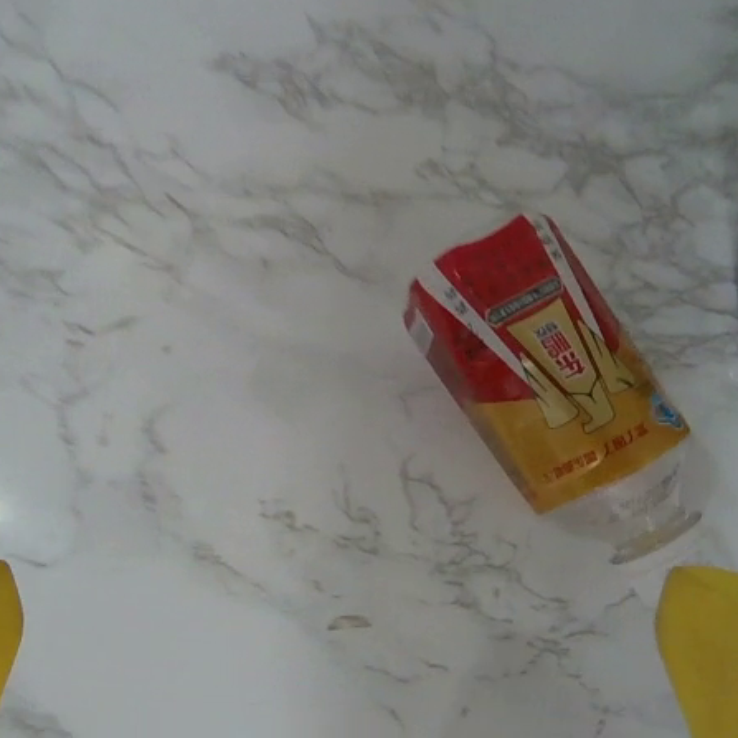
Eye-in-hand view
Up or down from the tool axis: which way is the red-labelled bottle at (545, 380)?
Down.
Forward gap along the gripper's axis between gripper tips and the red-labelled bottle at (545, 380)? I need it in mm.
110 millimeters.
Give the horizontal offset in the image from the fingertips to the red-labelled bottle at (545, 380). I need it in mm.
Right: 63 millimeters.
